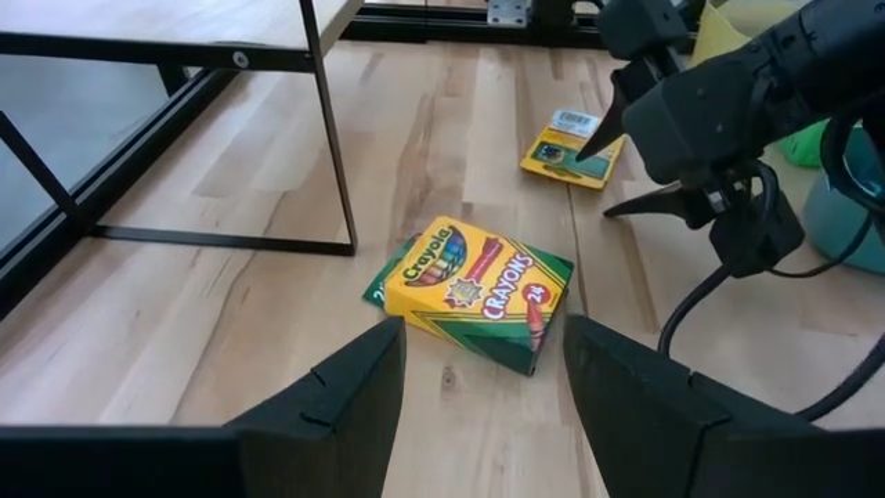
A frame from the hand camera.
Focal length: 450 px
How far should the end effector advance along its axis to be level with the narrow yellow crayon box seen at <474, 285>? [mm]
Estimated 146 millimetres.
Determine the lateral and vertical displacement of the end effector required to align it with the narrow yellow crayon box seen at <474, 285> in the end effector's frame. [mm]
It's 6 millimetres to the right and 53 millimetres down in the gripper's frame.
